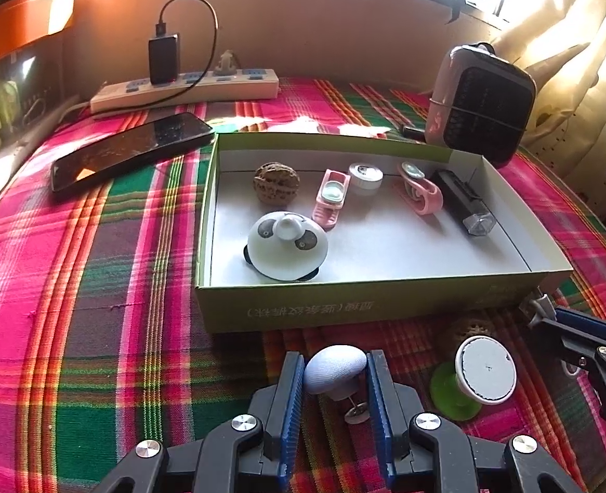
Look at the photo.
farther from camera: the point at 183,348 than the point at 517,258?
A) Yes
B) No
B) No
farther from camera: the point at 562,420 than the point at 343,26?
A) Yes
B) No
B) No
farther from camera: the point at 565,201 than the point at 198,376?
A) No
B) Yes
B) Yes
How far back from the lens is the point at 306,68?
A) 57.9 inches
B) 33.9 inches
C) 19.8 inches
C) 19.8 inches
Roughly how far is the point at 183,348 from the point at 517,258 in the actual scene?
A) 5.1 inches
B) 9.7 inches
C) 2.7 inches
B) 9.7 inches
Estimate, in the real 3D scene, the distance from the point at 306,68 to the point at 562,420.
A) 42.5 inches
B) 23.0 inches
B) 23.0 inches
